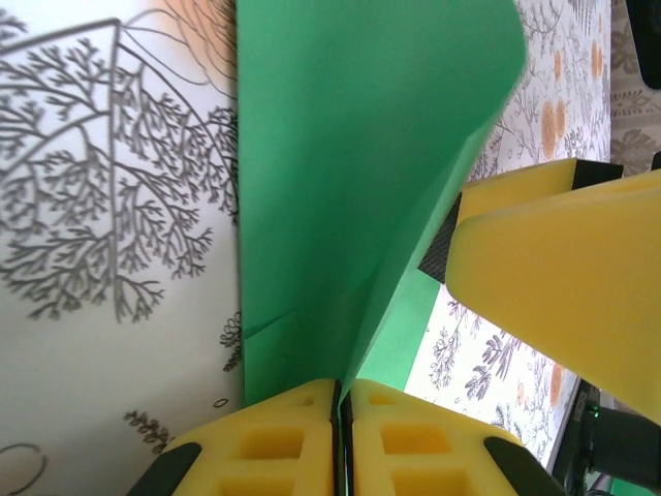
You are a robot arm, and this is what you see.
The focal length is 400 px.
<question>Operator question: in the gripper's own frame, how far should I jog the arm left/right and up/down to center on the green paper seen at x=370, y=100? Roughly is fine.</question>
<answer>Move 1 cm to the right and 6 cm up.</answer>
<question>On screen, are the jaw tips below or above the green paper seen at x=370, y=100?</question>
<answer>The jaw tips appear below the green paper seen at x=370, y=100 in the image.</answer>
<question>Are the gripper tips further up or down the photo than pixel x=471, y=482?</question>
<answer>The gripper tips are further up in the photo.</answer>
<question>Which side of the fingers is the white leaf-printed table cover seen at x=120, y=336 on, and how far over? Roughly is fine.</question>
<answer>From here, 4 cm to the left.</answer>
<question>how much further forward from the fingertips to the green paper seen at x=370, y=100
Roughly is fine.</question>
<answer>3 cm or so.</answer>
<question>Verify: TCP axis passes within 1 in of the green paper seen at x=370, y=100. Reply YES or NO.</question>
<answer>NO</answer>
